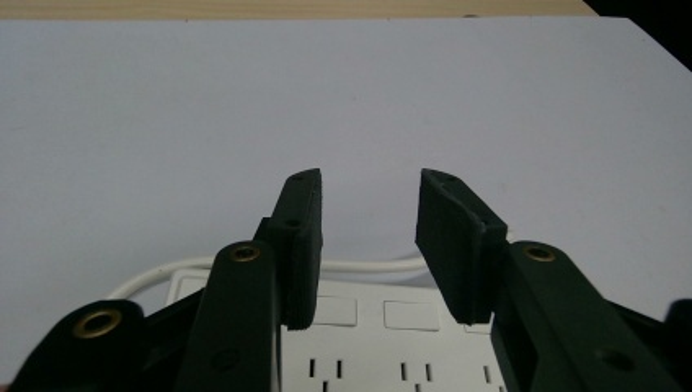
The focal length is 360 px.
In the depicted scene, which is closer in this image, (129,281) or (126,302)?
(126,302)

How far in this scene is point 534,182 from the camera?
29.2cm

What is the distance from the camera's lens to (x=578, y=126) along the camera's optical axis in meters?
0.345

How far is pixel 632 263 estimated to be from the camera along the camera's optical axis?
0.872 feet

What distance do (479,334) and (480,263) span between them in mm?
128

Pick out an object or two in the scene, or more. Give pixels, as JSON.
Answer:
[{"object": "cord", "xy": [371, 265]}]

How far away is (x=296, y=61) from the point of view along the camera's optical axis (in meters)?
0.317

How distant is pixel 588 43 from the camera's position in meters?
0.446

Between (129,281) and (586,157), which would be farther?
(586,157)

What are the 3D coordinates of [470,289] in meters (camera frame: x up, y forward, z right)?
(-0.021, 0.080, 0.028)

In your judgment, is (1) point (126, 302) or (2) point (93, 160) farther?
(2) point (93, 160)

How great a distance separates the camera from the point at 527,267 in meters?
0.069

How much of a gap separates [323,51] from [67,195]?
23.3 cm

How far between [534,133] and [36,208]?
0.380 metres

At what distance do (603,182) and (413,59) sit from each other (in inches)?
8.10

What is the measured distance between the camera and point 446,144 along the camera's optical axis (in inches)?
11.64

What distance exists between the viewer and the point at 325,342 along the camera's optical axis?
0.169 meters

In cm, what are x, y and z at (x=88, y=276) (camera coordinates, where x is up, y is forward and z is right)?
(-4.3, 18.8, -13.8)
